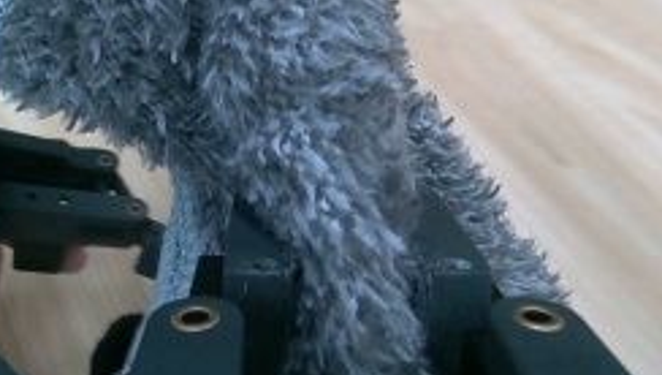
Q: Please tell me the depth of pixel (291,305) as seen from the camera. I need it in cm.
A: Roughly 7.9 cm
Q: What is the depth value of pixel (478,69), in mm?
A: Roughly 324 mm
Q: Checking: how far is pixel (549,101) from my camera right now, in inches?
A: Roughly 12.2 in
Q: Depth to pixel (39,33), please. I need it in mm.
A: Roughly 91 mm
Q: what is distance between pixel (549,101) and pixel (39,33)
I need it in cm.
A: Roughly 26.9 cm
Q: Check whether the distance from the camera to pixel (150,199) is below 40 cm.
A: Yes
